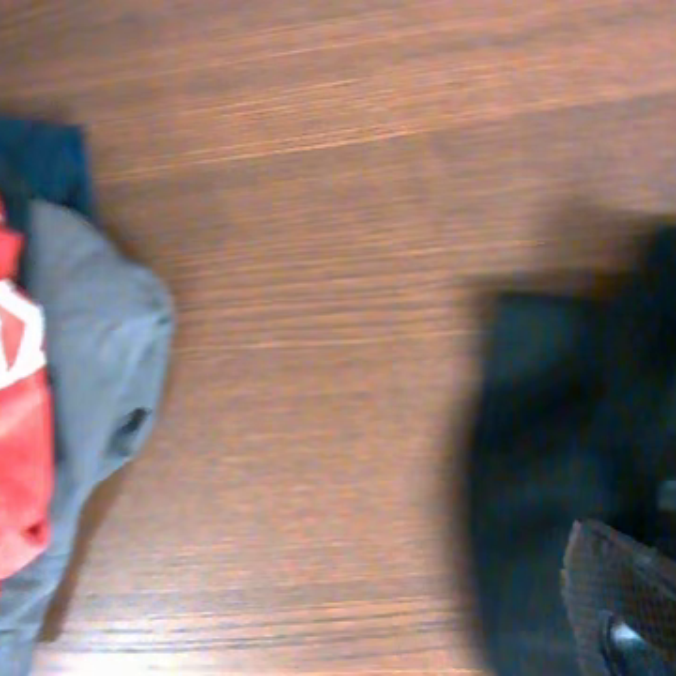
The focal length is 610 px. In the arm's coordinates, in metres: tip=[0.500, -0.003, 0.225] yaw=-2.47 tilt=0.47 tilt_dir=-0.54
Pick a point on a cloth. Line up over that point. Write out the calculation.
Cloth: pixel (675, 415)
Spot straight below the gripper: (349, 397)
Error right in the image ≈ 0.157 m
Error up in the image ≈ -0.005 m
Image right, in the arm's axes = (cos(yaw), sin(yaw)) = (cos(-2.47), sin(-2.47)) = (-0.783, -0.622)
Image up, in the arm's axes = (-sin(yaw), cos(yaw)) = (0.622, -0.783)
Move = error right * image right + error up * image up = 0.157 * (-0.783, -0.622) + (-0.005) * (0.622, -0.783) = (-0.126, -0.094) m
Target = tip + move = (0.500, -0.003) + (-0.126, -0.094) = (0.374, -0.097) m
Length of the move = sqrt((-0.126)^2 + (-0.094)^2) = 0.157 m
Lined up before moving (within 0.02 m)? 0.157 >= 0.02, so no
